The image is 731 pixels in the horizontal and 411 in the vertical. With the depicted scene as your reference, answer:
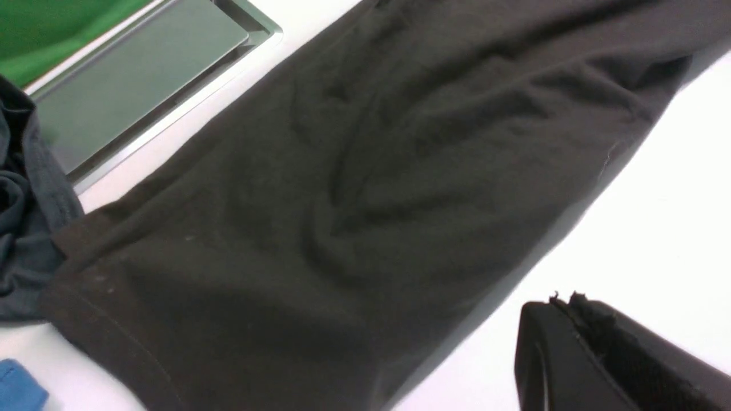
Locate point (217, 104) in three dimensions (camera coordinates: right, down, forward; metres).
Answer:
(-0.116, -0.083, 0.399)

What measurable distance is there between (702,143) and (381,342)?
24.2 cm

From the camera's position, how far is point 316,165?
361 millimetres

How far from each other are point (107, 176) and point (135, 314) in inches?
4.51

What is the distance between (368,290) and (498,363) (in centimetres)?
8.6

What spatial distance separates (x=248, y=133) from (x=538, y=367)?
316 millimetres

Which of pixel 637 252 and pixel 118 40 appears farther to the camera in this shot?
pixel 118 40

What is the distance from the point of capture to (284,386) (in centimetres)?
30.0

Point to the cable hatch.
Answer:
(137, 80)

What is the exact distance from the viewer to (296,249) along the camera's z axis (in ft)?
1.104

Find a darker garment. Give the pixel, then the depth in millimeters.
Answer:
(23, 217), 362 millimeters

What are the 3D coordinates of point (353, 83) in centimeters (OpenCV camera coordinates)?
(-1.0, -9.7, 39.0)

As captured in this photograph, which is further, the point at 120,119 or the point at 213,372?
the point at 120,119

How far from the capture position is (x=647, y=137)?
340 millimetres

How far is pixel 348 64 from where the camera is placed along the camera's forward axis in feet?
1.304

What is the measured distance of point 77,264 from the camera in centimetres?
34.7

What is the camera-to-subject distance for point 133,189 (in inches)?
14.58

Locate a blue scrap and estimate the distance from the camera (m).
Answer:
[17, 387], 0.299 m

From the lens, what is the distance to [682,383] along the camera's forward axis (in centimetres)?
8.6

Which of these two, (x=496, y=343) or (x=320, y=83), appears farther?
(x=320, y=83)
